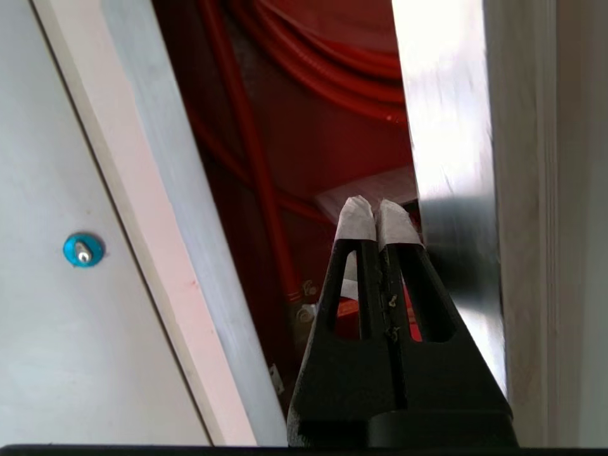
[request] Do you think the point at <38, 157> or the point at <132, 355> is closer to the camera? Tell me briefly.
[reply] The point at <38, 157> is the nearer one.
[request] Find the depth of the point at <173, 149>. Tell me briefly.
[reply] That's 354 millimeters.
[request] Would you say the point at <151, 92> lies more than 710 millimeters from where the camera is? (Y/N)
[reply] N
[request] which one closer to camera, the point at <316, 116> or the point at <151, 365>? Tell me briefly.
[reply] That would be the point at <316, 116>.
